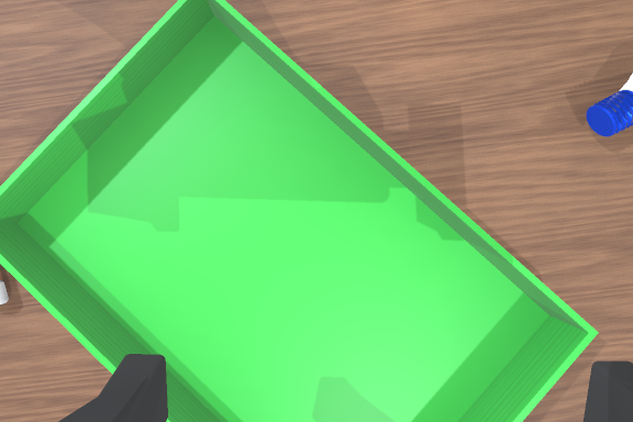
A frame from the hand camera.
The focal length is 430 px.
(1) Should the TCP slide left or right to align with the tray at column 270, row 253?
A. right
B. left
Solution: B
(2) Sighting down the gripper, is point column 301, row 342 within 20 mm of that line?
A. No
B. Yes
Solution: A
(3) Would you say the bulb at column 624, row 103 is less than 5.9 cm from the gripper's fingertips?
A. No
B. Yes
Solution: A
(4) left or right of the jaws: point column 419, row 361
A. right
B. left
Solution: A
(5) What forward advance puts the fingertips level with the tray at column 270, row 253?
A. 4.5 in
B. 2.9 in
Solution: B
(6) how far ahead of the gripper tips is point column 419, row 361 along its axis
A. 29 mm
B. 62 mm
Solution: B
